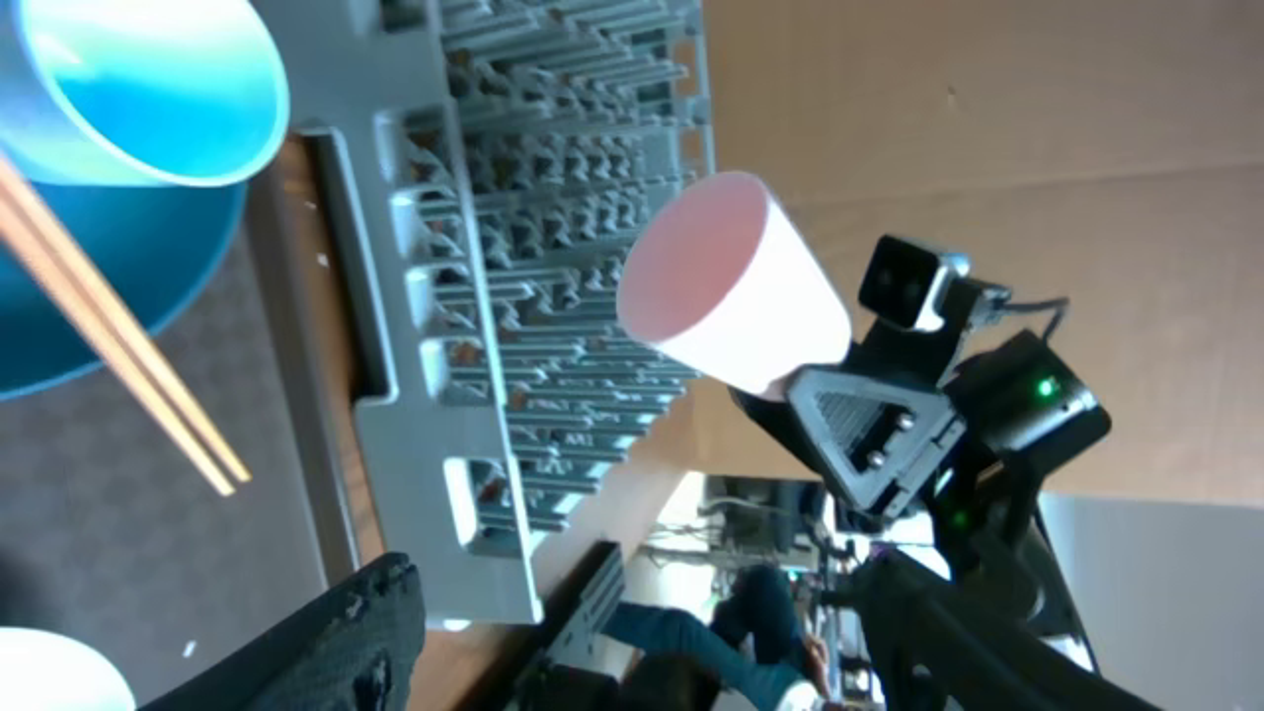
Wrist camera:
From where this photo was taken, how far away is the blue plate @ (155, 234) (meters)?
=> 0.248 meters
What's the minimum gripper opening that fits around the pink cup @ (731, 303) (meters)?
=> 0.068 meters
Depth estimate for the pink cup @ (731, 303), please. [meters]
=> 0.222 meters
